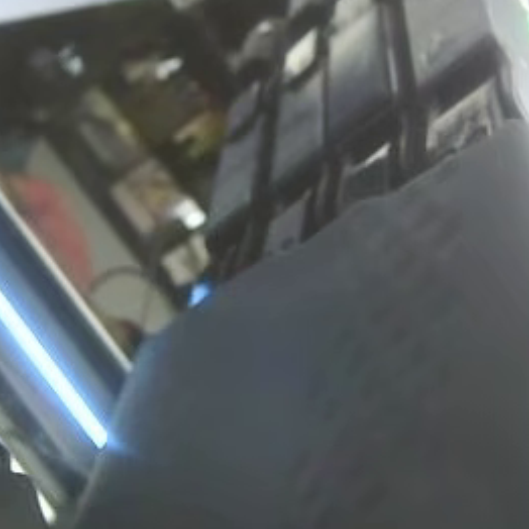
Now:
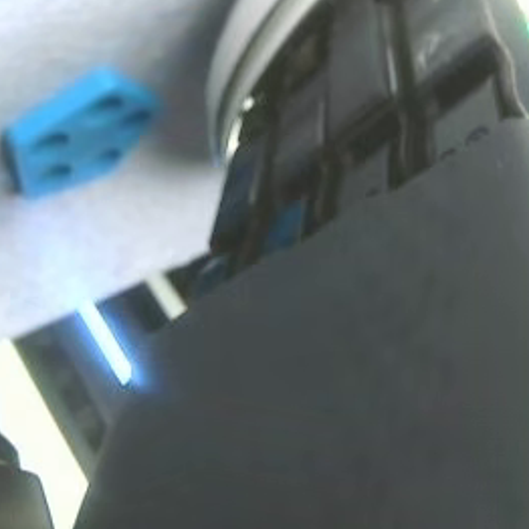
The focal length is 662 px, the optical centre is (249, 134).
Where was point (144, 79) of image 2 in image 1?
out of view
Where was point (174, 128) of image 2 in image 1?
out of view
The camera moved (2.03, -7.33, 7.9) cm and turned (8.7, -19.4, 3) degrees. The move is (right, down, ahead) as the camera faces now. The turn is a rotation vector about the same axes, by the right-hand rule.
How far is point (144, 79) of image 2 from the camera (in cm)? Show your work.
Match in image 1: out of view, so can't triangulate
Estimated depth ≈ 21.2 cm
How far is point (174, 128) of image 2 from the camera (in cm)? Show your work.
Match in image 1: out of view, so can't triangulate
Estimated depth ≈ 25.1 cm
